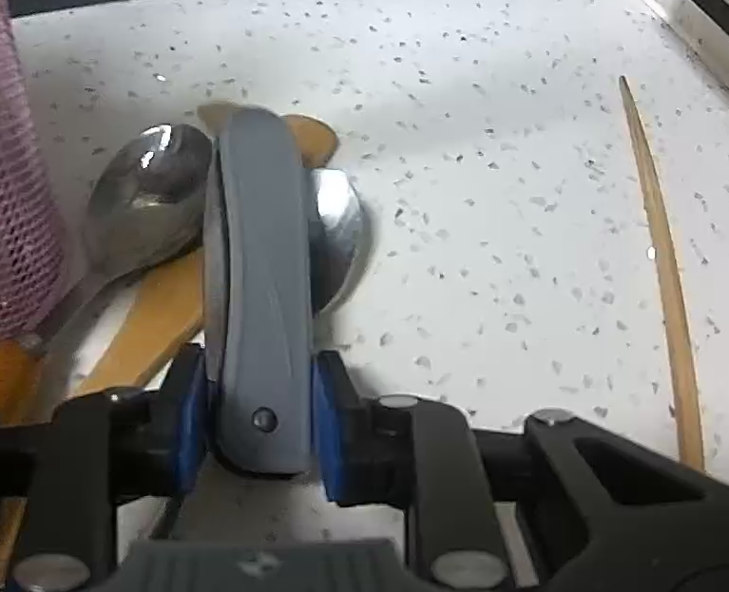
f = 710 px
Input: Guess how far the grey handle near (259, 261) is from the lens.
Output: The camera is 5.6 in from the grey handle near (259, 261).
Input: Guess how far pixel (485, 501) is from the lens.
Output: The camera is 3.0 in from pixel (485, 501).
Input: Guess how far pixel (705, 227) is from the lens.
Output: The camera is 9.0 in from pixel (705, 227).
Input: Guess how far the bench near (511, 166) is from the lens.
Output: The camera is 9.2 in from the bench near (511, 166).
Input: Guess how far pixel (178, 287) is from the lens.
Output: The camera is 7.3 in from pixel (178, 287).
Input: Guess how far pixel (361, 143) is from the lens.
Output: The camera is 9.1 in from pixel (361, 143).
